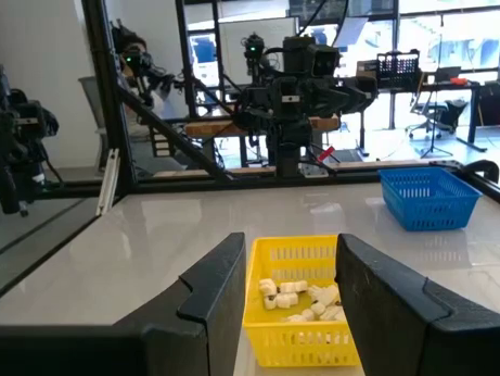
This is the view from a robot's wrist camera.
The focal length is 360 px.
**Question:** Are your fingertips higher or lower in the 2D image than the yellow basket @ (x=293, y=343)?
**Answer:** higher

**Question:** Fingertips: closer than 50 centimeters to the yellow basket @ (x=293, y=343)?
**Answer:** yes

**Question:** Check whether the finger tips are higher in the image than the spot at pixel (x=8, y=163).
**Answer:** no

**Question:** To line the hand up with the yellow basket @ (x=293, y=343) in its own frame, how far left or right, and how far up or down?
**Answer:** 1.3 centimeters to the right; 16.8 centimeters down

